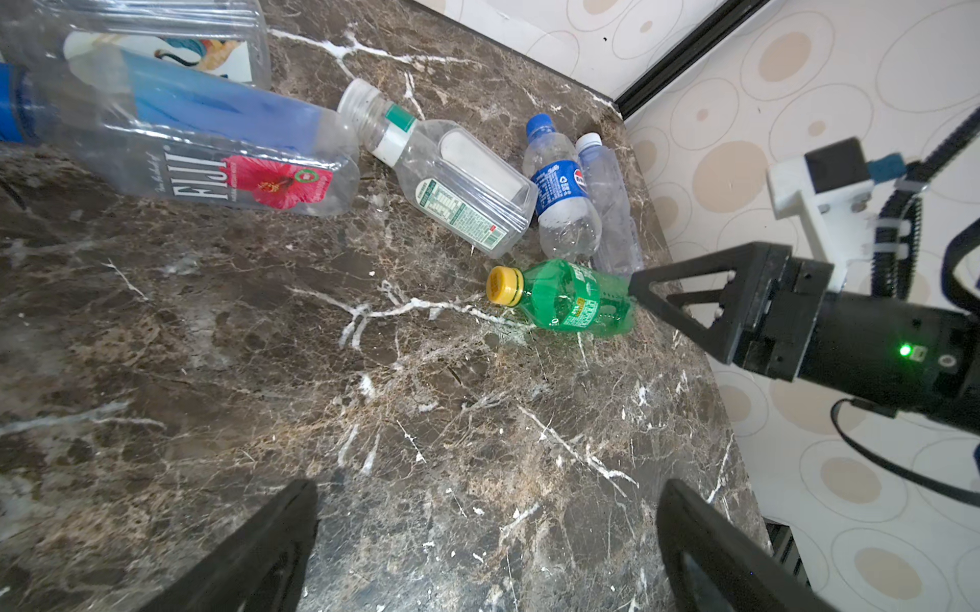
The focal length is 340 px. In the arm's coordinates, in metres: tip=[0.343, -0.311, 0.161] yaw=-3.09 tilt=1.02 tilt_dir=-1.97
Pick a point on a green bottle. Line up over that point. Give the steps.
Green bottle: at (569, 298)
Where the gripper would land: (338, 484)
Offset right in the picture: about 0.153 m
Offset up in the picture: about 0.131 m
Picture right, in the arm's axes = (cos(yaw), sin(yaw)) = (cos(-3.09), sin(-3.09)) = (-0.999, -0.052)
Picture up, in the arm's axes = (-sin(yaw), cos(yaw)) = (0.052, -0.999)
Move = offset right * picture right + offset up * picture up = 0.153 * (-0.999, -0.052) + 0.131 * (0.052, -0.999) = (-0.146, -0.139) m
Target = tip + move = (0.343, -0.311) + (-0.146, -0.139) = (0.197, -0.450) m
Length of the move = sqrt((-0.146)^2 + (-0.139)^2) = 0.202 m
Already lined up (within 0.02 m)? 0.202 >= 0.02, so no
